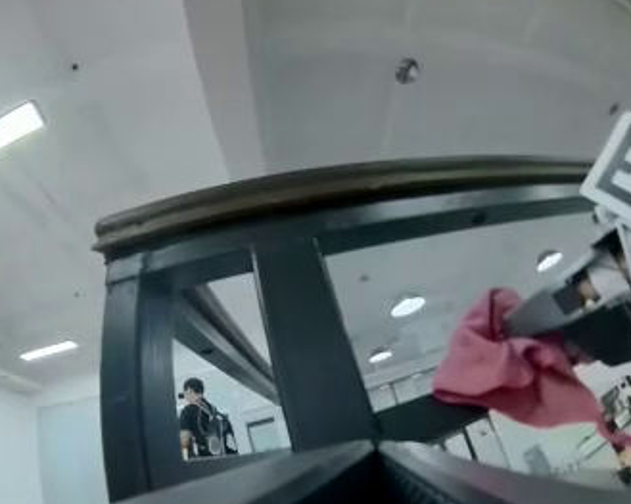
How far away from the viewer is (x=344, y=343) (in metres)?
0.204

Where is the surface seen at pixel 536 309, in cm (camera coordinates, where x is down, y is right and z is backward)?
(3.8, 16.2, -17.3)

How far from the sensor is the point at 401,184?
0.959ft

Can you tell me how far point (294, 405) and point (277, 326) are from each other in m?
0.060

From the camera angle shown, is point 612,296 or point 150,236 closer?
point 612,296

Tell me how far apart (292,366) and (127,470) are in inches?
5.66

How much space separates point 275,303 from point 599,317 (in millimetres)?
246

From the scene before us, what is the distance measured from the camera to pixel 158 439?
0.180 metres

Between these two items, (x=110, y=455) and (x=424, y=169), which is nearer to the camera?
(x=110, y=455)

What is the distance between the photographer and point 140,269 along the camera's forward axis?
0.252m

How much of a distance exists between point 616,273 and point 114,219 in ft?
1.368

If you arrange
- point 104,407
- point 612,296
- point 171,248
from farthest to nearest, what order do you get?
point 171,248 > point 104,407 > point 612,296

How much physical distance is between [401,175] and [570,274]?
0.192m

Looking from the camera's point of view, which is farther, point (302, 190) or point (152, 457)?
point (302, 190)

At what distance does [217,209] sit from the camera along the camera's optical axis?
0.896 ft

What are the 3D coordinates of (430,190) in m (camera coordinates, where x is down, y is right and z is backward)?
(-0.070, 0.123, -0.299)

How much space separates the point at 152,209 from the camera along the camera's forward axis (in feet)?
0.905

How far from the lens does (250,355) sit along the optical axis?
582 mm

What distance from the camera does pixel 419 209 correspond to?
28.3cm

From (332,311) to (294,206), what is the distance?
0.371 ft

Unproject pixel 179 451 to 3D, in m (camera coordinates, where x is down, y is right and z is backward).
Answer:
(0.154, -0.116, -0.193)

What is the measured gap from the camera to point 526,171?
31.4 centimetres

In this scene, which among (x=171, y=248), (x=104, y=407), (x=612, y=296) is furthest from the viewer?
(x=171, y=248)
